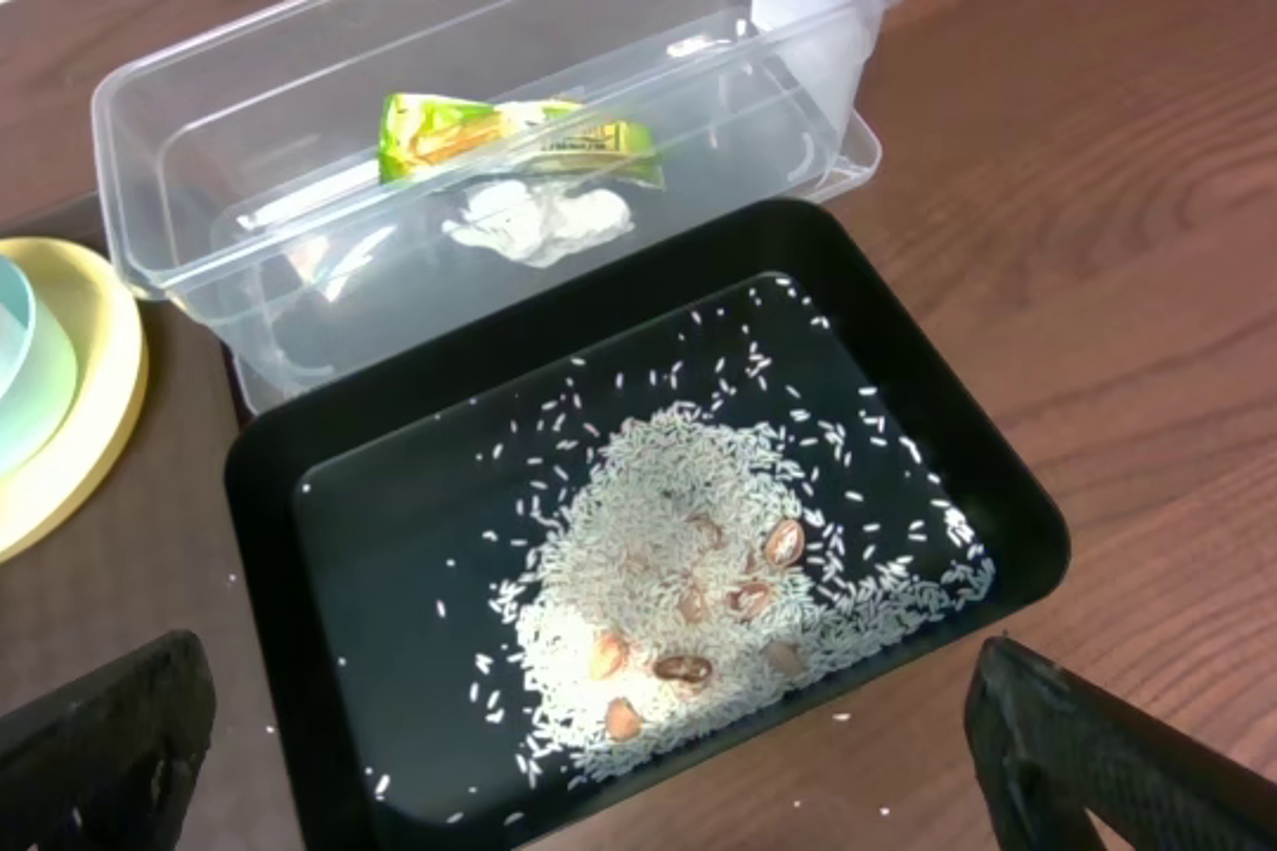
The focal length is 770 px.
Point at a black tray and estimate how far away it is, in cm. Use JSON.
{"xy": [968, 511], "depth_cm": 28.9}
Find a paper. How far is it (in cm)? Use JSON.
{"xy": [533, 218], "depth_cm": 34.1}
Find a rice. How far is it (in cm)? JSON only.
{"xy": [682, 568], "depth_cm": 29.5}
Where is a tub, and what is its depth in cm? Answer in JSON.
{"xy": [185, 143], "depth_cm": 33.7}
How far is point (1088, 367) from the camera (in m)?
0.310
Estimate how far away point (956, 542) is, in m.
0.287
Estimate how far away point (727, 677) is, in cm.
27.6
